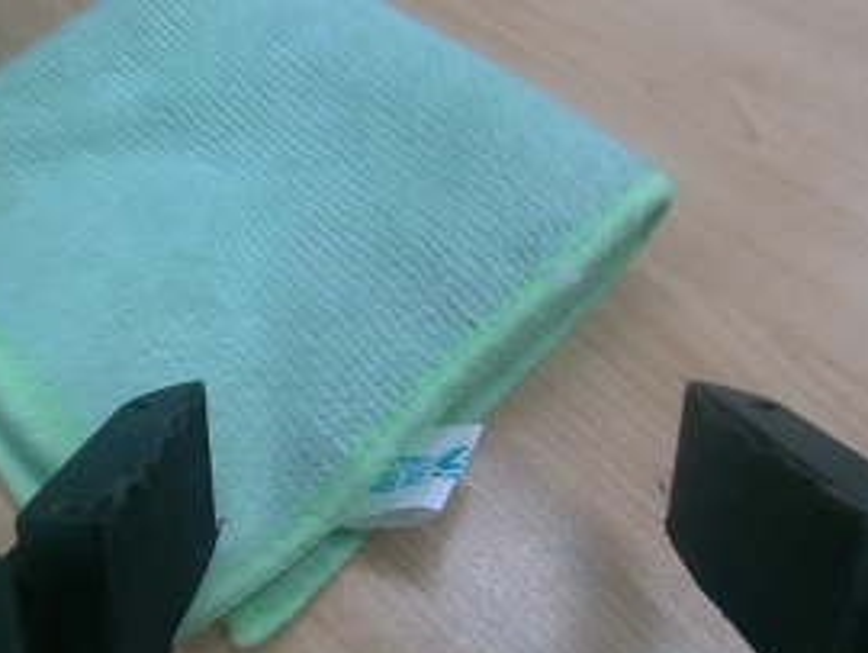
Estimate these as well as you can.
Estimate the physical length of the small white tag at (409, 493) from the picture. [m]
0.020 metres
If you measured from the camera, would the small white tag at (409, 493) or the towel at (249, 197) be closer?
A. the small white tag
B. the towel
A.
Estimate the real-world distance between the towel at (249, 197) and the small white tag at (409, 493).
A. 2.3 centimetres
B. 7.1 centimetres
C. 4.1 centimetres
B.
